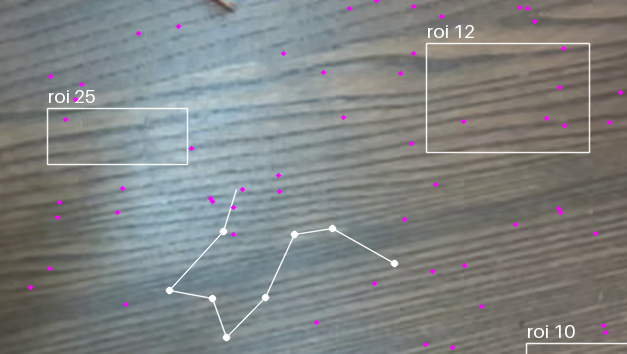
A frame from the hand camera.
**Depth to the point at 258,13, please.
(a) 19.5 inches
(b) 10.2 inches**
b

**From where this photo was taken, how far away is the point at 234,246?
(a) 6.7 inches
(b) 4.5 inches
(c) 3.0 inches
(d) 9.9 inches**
d

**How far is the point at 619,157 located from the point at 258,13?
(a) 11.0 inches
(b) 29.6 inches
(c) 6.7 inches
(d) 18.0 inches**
c

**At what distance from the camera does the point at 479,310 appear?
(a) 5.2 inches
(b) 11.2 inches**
b

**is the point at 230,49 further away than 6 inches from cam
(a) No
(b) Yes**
b

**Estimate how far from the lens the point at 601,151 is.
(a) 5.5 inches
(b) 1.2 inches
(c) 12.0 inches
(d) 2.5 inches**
c

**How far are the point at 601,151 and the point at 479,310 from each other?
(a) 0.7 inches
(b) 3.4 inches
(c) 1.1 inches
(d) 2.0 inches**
b

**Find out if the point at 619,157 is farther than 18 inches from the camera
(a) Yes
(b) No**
b

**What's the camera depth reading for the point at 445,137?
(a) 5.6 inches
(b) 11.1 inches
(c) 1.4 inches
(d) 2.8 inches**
b

